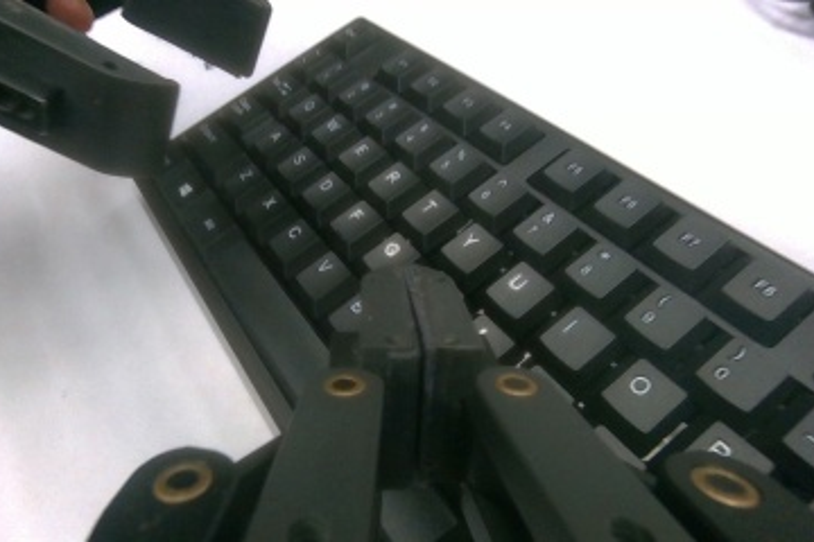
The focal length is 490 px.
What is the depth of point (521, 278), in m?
0.133
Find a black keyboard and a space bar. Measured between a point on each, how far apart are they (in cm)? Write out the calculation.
Black keyboard: pixel (371, 165), depth ≈ 17.1 cm
Space bar: pixel (290, 348), depth ≈ 14.2 cm
Offset in the image plane ≈ 6.4 cm
Depth offset = 17.1 - 14.2 = 2.9 cm
Distance = √(offset in the image plane² + depth offset²) = √(6.4² + 2.9²) = 7.0 cm
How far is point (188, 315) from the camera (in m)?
0.179
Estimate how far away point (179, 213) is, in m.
0.184
